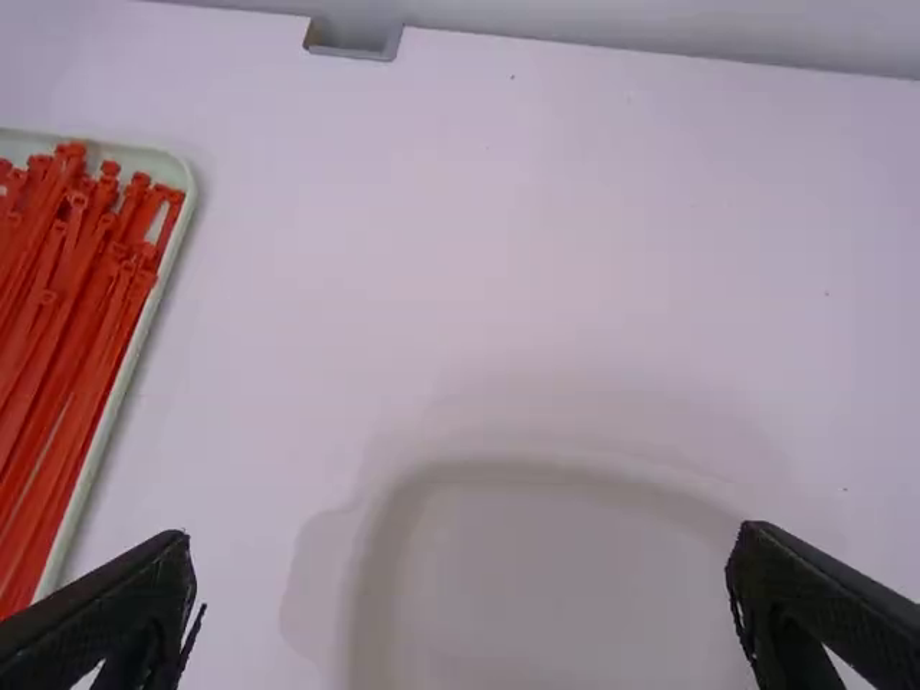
Input: How much approach distance remains between the fingertips and the white dish seen at (554, 568)?
Output: 12.7cm.
Input: What's the lateral misalignment of the white dish seen at (554, 568) relative to the jaws?
Output: Right 4.3cm.
Input: The white dish seen at (554, 568): how far above or below the gripper axis, as the wrist camera sees it?
Output: Down 13.9cm.
